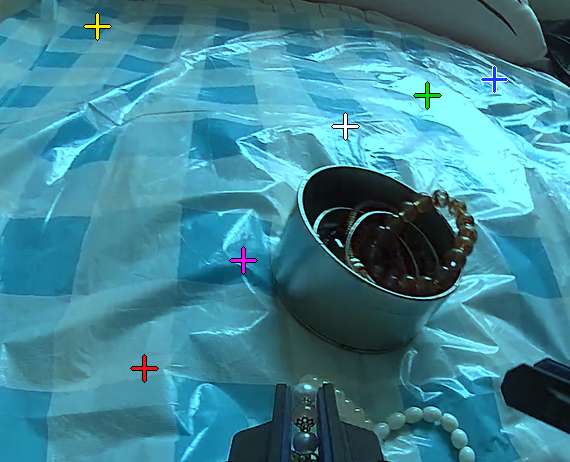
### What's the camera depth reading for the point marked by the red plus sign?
Maybe 14.7 centimetres.

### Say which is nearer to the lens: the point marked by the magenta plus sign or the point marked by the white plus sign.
The closer one is the point marked by the magenta plus sign.

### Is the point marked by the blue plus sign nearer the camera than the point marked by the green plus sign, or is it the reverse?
The point marked by the green plus sign sits closer.

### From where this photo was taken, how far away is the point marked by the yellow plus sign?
Roughly 49.5 centimetres from the viewpoint.

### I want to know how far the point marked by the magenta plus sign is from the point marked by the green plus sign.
I get 40.0 centimetres.

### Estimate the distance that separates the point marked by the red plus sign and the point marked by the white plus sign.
About 27.0 centimetres.

